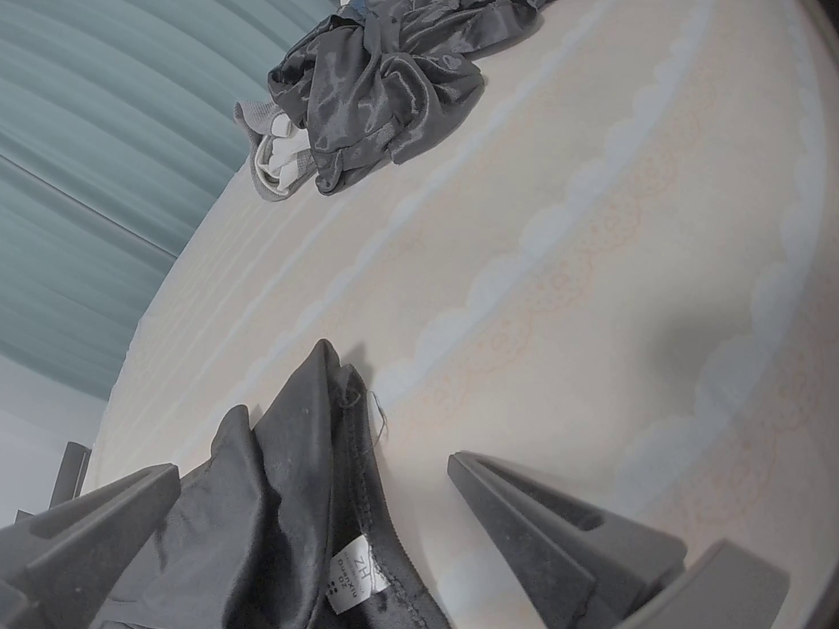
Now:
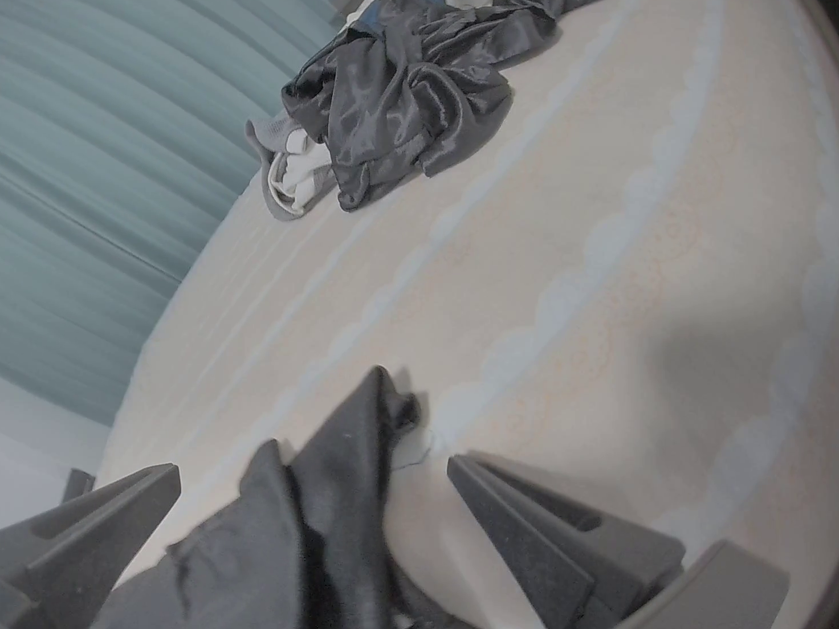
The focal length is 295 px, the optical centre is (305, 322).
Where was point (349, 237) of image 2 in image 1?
[324, 219]
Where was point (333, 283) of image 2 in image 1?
[305, 264]
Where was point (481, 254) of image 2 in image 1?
[430, 240]
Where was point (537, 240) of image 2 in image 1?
[480, 227]
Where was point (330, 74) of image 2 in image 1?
[311, 61]
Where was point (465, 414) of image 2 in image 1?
[396, 385]
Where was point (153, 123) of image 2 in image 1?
[151, 100]
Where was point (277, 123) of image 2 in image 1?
[264, 106]
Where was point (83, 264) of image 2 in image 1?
[80, 241]
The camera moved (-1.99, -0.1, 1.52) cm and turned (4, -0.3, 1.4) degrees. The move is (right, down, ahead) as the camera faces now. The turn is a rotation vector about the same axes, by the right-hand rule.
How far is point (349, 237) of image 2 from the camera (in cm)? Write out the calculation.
Match in image 1: (324, 219)
Lens distortion: small
With the camera's turn undone = (324, 219) rotated by (-4, 0.3, -1.4) degrees = (323, 241)
Shift in x = 323 − 349 = -26 px
Pixels from centre = 323 − 305 = 18 px
Depth = (focal length × move right − pixels from centre × move ahead) ÷ shift = (295 × (-1.99) − 18 × 1.52) ÷ (-26) = (-587.05 − 27.36) ÷ (-26) = -614.41 ÷ (-26) = 23.6 cm
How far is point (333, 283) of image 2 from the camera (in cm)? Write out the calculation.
Match in image 1: (305, 264)
Lens distortion: small
With the camera's turn undone = (305, 264) rotated by (-4, 0.3, -1.4) degrees = (305, 285)
Shift in x = 305 − 333 = -28 px
Pixels from centre = 305 − 305 = 0 px
Depth = (focal length × move right − pixels from centre × move ahead) ÷ shift = (295 × (-1.99) − 0 × 1.52) ÷ (-28) = (-587.05 − 0) ÷ (-28) = -587.05 ÷ (-28) = 21.0 cm
